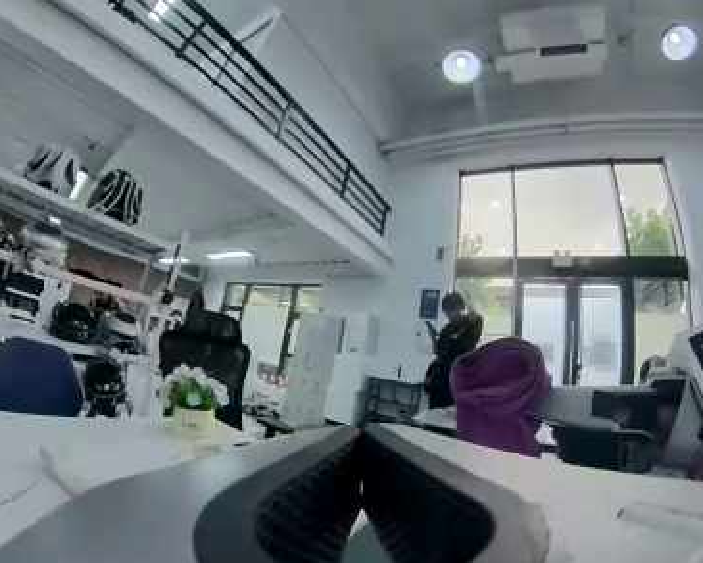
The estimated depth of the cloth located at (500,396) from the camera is 0.20 metres.
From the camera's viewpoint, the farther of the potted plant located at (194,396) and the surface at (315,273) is the surface at (315,273).
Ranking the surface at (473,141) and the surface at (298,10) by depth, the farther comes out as the surface at (473,141).
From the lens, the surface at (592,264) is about 3.45 metres away.
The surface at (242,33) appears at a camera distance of 3.38 metres.
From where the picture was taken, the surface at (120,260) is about 4.88 metres away.
